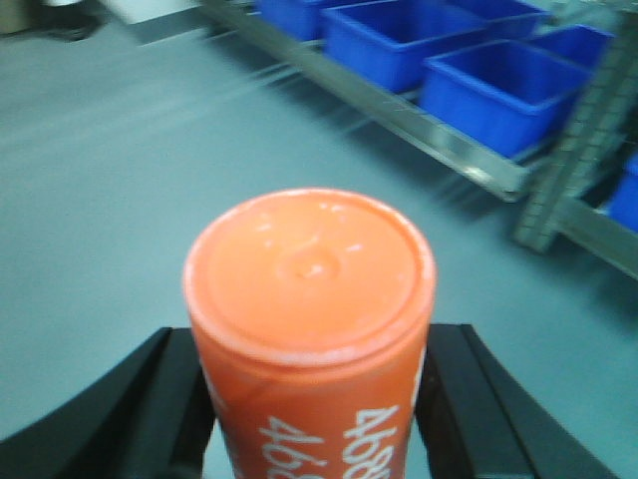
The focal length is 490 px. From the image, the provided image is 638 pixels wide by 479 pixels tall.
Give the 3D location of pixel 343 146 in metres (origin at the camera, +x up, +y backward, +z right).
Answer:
(0.277, -1.917, 0.143)

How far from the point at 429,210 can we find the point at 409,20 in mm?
735

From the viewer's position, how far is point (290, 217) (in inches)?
4.34

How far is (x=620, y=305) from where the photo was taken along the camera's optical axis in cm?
144.2

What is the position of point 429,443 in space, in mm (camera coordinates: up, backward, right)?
(-55, -120, 30)

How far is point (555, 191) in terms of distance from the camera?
136.9 cm

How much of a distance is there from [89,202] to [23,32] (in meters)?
1.340

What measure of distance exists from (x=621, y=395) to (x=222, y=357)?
148.5 centimetres

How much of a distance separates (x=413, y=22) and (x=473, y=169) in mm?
771

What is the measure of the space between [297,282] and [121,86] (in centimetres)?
229.4

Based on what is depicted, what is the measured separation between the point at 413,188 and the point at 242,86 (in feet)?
3.034

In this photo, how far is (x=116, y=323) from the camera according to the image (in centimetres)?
134.7

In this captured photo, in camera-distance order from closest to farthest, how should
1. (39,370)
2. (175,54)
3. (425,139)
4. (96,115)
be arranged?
(39,370), (425,139), (96,115), (175,54)

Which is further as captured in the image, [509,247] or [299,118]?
[299,118]

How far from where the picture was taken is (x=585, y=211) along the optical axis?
123.3 centimetres

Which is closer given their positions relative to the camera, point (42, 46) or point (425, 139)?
point (425, 139)

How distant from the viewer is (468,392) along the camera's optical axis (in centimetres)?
9.8

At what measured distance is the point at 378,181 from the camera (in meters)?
1.782

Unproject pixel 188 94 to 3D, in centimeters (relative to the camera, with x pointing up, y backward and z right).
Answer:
(53.1, -213.7, -50.9)

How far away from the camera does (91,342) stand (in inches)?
51.42

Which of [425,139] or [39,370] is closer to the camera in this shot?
[39,370]

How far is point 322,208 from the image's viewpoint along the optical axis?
11.1 cm

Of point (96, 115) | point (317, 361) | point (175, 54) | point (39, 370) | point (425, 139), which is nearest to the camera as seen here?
point (317, 361)
